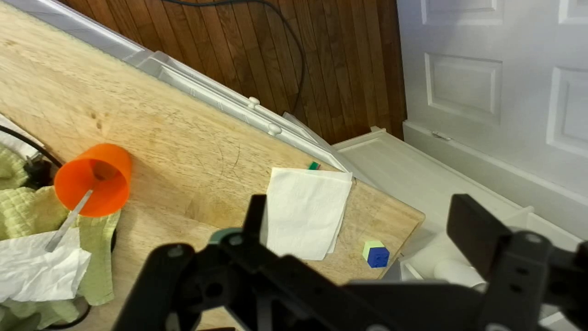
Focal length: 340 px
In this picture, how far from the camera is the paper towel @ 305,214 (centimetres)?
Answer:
About 57.9 centimetres
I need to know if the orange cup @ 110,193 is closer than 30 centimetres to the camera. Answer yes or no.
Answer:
No
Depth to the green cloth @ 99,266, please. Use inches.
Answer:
About 18.3 inches
